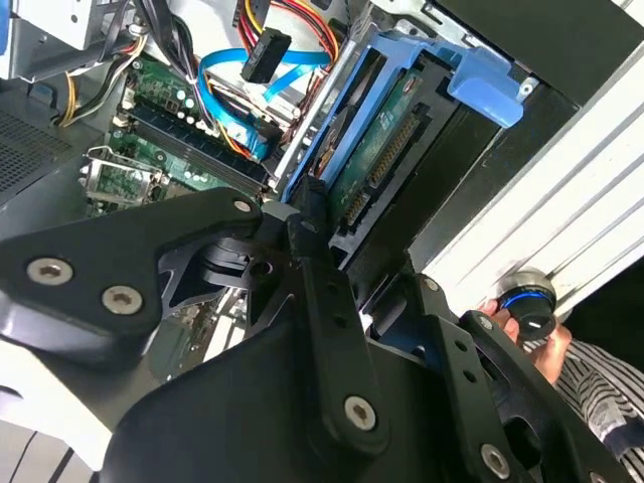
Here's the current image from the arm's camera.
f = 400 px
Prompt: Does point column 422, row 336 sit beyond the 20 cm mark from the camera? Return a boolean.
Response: false

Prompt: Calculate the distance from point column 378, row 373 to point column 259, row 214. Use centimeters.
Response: approximately 5.5 cm

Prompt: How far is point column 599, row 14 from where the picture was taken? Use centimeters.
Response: approximately 16.1 cm

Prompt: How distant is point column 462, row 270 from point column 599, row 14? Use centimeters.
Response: approximately 32.7 cm

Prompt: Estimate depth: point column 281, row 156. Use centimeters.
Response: approximately 31.0 cm

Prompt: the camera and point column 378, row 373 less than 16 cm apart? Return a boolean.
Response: true

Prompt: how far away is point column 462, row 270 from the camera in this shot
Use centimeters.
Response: approximately 45.9 cm

